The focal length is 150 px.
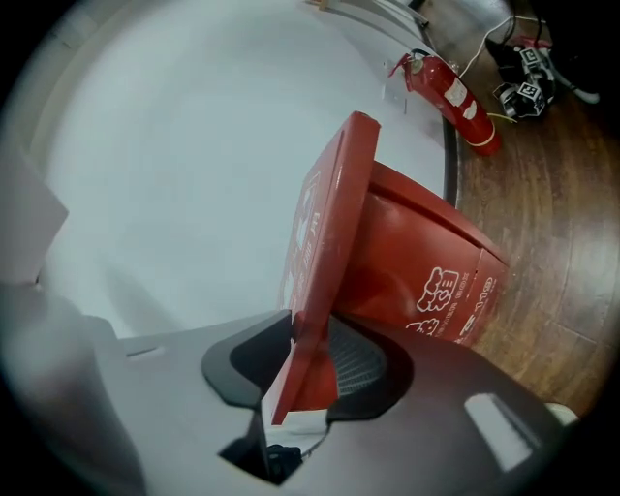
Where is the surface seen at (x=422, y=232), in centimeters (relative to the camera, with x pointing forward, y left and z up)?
(9.7, -8.7, 1.0)

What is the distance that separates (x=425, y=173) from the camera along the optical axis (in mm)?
268

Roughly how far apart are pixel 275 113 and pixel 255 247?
279 millimetres

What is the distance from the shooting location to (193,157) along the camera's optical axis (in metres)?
0.213

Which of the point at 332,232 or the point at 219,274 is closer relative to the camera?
the point at 332,232

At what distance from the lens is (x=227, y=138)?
0.225m

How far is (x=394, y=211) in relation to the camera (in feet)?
0.313

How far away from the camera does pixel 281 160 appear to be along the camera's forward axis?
0.836ft

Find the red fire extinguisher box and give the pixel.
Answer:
(426,261)

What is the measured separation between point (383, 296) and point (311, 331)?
0.059m

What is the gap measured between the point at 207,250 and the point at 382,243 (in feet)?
0.971

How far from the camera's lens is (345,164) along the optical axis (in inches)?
2.98

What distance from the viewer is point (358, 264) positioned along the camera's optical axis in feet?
0.324

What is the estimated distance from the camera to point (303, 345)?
0.094 metres

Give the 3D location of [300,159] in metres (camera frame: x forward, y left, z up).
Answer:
(0.261, 0.020, 0.170)

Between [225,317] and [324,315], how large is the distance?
0.294 metres

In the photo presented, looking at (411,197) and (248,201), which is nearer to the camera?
(411,197)
